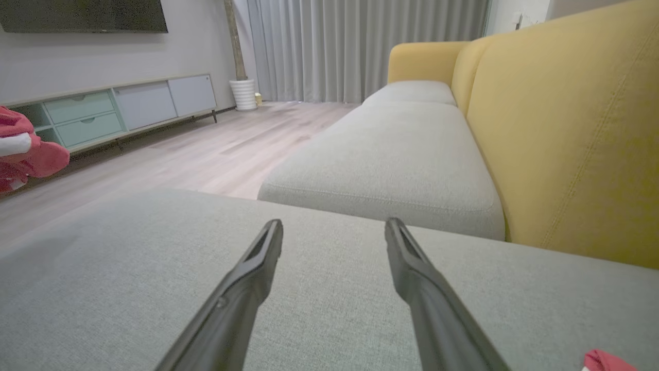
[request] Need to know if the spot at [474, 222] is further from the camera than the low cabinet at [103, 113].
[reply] no
